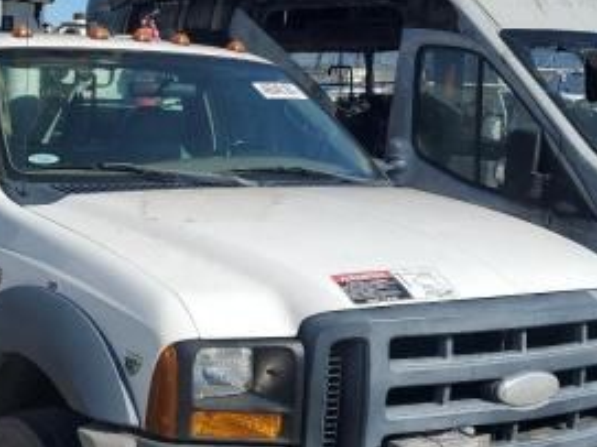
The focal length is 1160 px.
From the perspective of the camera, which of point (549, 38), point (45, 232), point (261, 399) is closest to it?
point (261, 399)

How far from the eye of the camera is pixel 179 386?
9.26 ft

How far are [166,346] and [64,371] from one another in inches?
16.4

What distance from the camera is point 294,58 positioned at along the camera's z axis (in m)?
8.18

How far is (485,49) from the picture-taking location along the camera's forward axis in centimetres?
662

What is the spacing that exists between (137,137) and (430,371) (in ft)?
5.65

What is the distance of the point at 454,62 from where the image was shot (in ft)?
22.5

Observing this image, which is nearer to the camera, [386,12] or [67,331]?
[67,331]

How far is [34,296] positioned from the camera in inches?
130

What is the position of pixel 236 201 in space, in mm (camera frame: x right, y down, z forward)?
(-202, -72, 3792)

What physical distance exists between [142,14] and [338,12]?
109 inches

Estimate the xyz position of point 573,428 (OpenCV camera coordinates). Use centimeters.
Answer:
(78, 59, 344)

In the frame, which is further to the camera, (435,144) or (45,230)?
(435,144)

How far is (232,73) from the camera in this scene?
4.83 meters

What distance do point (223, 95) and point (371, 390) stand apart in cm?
204

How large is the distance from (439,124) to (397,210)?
3.15 meters

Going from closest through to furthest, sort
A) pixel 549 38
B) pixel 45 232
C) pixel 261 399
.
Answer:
1. pixel 261 399
2. pixel 45 232
3. pixel 549 38

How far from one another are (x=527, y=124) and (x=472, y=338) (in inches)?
136

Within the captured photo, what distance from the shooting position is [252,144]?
4525 millimetres

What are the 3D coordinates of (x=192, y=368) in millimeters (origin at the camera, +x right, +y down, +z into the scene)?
(-258, 355, 2824)

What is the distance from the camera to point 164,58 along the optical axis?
4.72 meters

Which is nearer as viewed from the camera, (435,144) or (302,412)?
(302,412)

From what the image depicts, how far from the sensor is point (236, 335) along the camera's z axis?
113 inches
